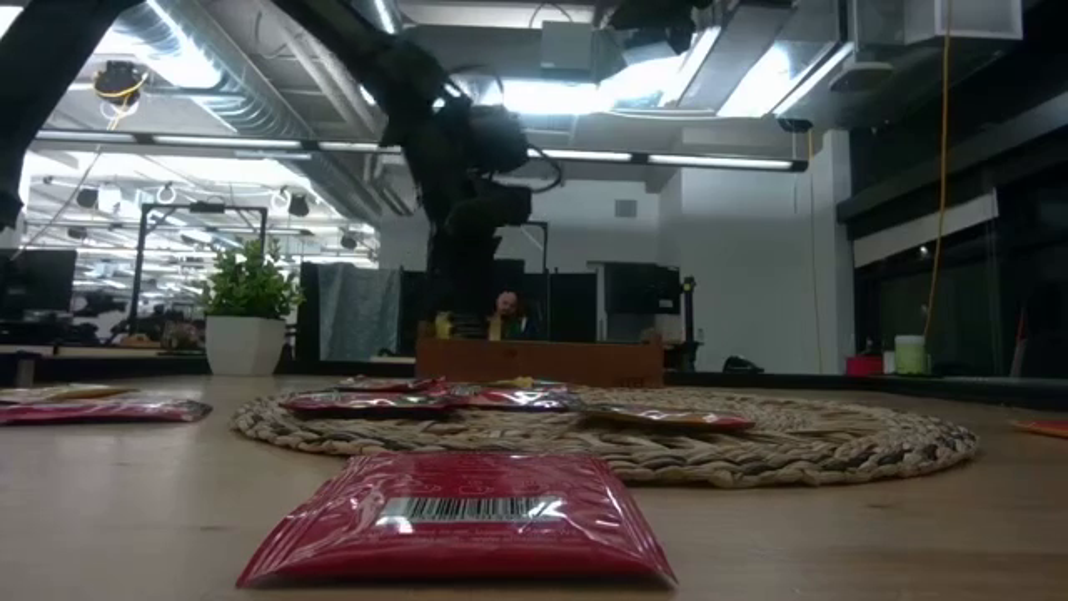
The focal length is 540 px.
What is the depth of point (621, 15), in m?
0.52
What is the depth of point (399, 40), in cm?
53.2
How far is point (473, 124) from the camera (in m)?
0.57
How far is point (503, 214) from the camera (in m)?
0.49
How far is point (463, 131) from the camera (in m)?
0.58
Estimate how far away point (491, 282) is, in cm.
55.7
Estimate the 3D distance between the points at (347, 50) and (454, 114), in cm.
11.7
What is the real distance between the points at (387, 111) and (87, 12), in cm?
24.7
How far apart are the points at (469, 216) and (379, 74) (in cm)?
18.3
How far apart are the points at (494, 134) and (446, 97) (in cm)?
6.4
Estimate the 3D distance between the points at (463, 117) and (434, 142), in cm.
5.7
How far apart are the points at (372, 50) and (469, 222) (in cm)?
20.5
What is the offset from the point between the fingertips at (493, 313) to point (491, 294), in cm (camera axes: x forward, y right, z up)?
-0.6, -0.1, 1.9
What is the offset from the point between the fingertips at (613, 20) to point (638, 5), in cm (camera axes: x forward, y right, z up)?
-1.3, 2.2, 0.8
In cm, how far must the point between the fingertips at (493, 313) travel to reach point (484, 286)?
3.0
